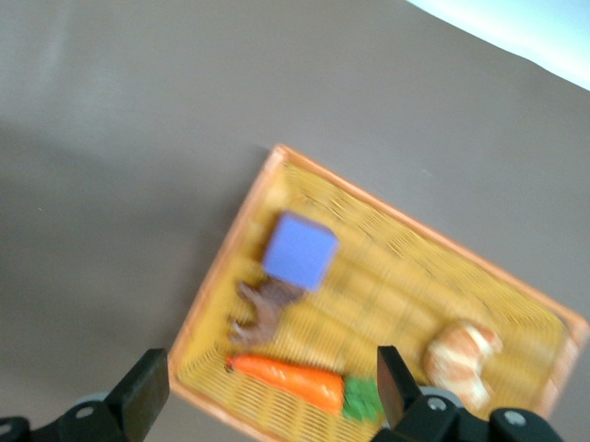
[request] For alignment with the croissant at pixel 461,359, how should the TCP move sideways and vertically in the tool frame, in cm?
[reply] right: 19.7 / down: 12.0
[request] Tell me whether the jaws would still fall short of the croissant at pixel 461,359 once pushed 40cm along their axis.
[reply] no
